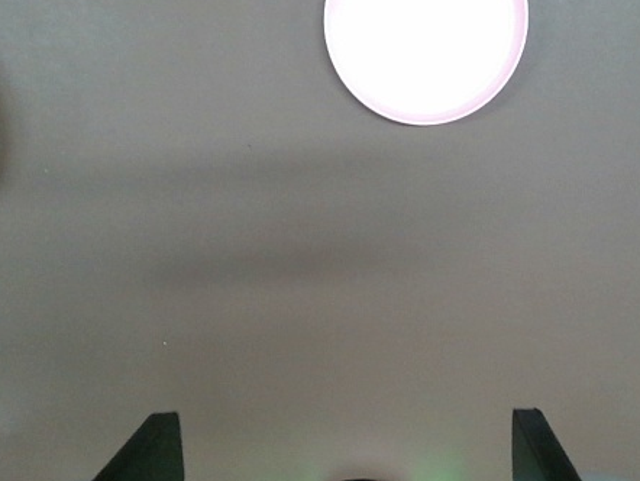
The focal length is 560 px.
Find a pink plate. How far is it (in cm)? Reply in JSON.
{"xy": [427, 6], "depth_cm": 54.5}
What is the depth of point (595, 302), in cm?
63.0
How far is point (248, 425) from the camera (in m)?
0.693
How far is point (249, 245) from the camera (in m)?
0.630
